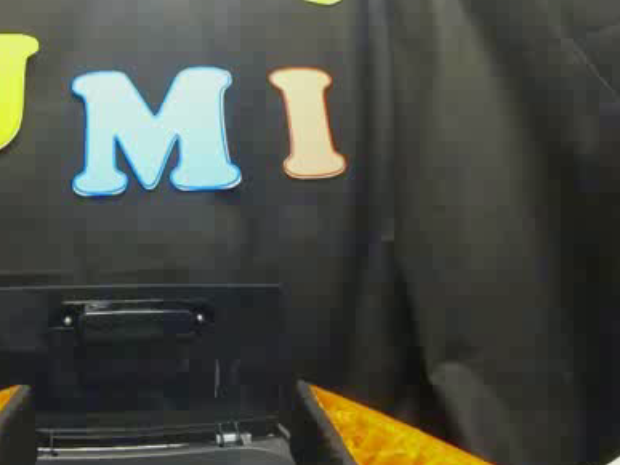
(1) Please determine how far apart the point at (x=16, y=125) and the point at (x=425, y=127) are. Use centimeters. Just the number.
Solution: 94.2
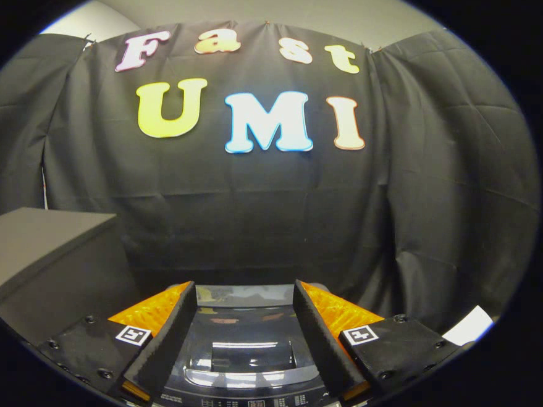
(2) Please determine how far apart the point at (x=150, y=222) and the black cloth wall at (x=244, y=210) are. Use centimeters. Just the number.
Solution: 42.0
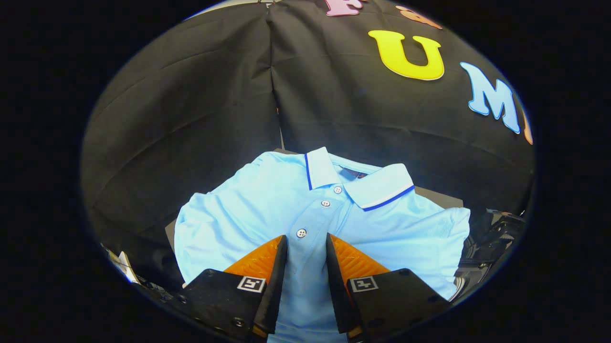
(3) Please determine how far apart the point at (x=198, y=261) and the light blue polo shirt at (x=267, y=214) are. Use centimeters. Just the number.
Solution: 10.8
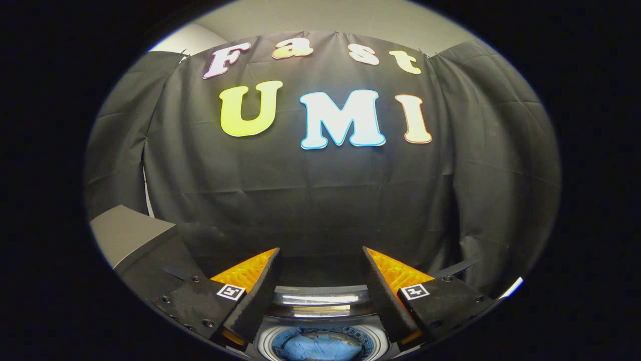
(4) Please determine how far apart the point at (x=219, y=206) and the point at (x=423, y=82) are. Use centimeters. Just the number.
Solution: 134.3
